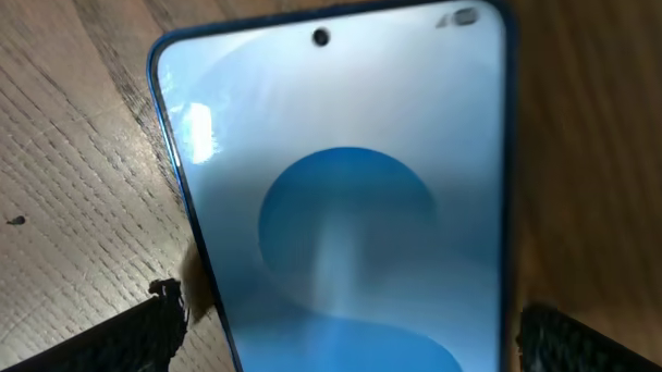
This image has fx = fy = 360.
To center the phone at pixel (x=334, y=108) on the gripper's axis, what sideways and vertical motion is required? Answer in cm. 0.3 left and 5.5 up
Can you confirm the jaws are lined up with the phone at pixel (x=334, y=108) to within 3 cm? nope
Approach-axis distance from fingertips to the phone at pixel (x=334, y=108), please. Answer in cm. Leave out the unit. 0.9
